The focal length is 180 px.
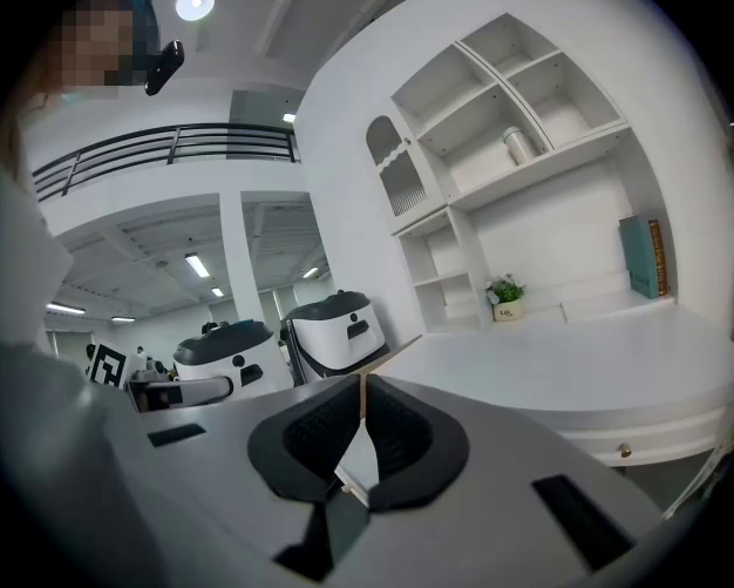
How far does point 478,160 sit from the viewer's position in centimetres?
60.6

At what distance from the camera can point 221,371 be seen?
57.3 cm

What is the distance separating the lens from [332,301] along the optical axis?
1.035m

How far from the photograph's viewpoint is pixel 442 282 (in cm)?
92.9

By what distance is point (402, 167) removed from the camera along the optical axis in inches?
25.72

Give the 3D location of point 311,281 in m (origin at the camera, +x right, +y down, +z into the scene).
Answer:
(-1.571, -0.363, 4.856)

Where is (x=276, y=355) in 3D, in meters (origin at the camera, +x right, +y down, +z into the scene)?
(-0.459, 0.310, 0.814)

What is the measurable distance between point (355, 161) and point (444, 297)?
3.935 feet

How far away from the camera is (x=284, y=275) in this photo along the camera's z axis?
14.649 ft

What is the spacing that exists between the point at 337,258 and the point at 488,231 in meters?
1.334

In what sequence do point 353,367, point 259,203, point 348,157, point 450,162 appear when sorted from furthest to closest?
1. point 259,203
2. point 348,157
3. point 353,367
4. point 450,162

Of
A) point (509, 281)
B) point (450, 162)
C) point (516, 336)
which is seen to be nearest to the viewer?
point (516, 336)

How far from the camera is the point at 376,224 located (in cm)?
119.9

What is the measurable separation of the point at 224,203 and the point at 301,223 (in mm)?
1796

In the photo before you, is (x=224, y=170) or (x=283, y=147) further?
(x=283, y=147)

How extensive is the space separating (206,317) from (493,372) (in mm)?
6465

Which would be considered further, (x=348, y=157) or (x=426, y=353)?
(x=348, y=157)

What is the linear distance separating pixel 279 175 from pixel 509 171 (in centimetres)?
215.8

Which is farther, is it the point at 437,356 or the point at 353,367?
the point at 353,367

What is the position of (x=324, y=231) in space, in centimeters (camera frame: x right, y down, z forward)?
(-45.5, -66.3, 179.8)

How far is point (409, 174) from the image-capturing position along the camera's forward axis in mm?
640

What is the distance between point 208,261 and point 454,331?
13.894ft

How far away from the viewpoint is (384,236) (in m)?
1.180
